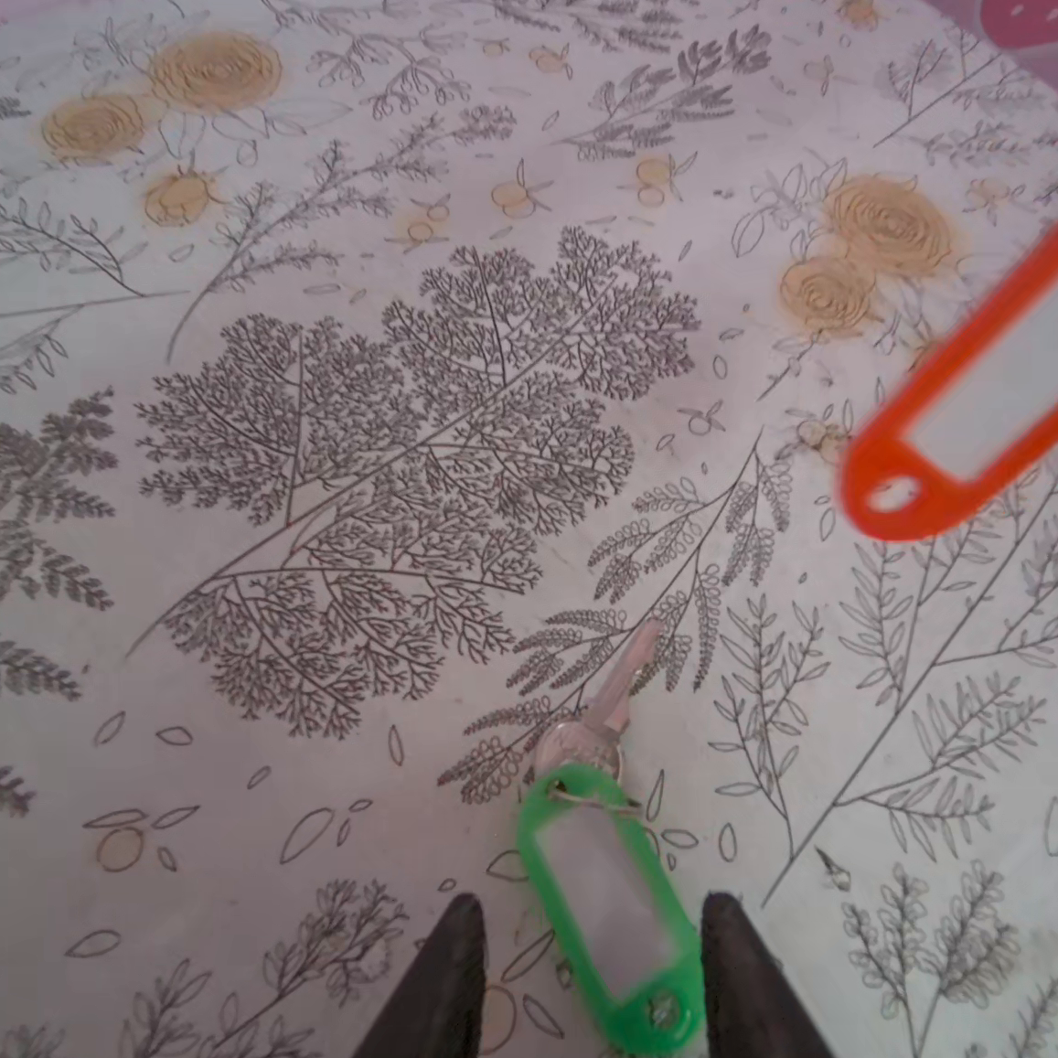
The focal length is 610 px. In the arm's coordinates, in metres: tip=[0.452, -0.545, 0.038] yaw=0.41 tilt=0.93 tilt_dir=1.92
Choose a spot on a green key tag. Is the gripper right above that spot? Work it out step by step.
Green key tag: at (625, 935)
Where the gripper would land: (582, 927)
Offset right in the image: about 0.008 m
Offset up in the image: about -0.001 m
Image right, in the arm's axes = (cos(yaw), sin(yaw)) = (cos(0.41), sin(0.41)) = (0.917, 0.399)
Image up, in the arm's axes = (-sin(yaw), cos(yaw)) = (-0.399, 0.917)
Move = offset right * image right + offset up * image up = 0.008 * (0.917, 0.399) + (-0.001) * (-0.399, 0.917) = (0.008, 0.002) m
Target = tip + move = (0.452, -0.545) + (0.008, 0.002) = (0.460, -0.543) m
Distance to move = sqrt(0.008^2 + 0.002^2) = 0.008 m
Lined up (within 0.02 m)? 0.008 < 0.02, so yes
